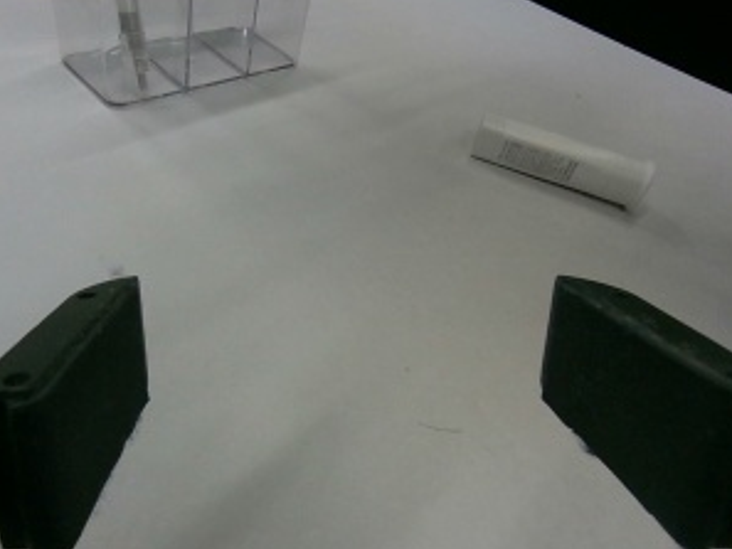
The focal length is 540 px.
The breadth of the white tube is about 24 millimeters.
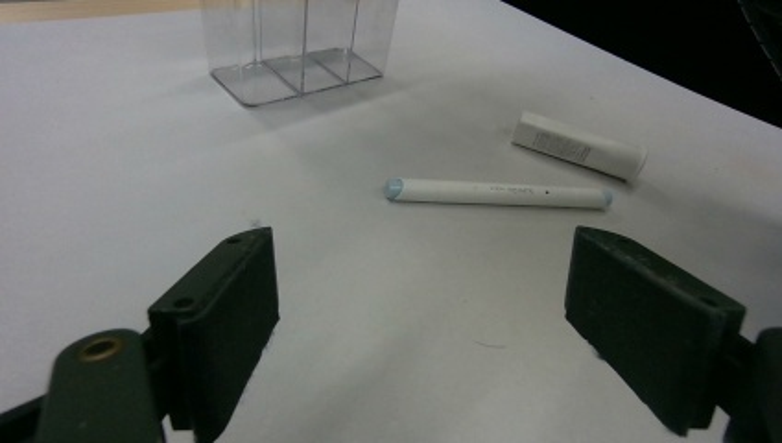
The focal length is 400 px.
The breadth of the eraser is about 23 millimeters.
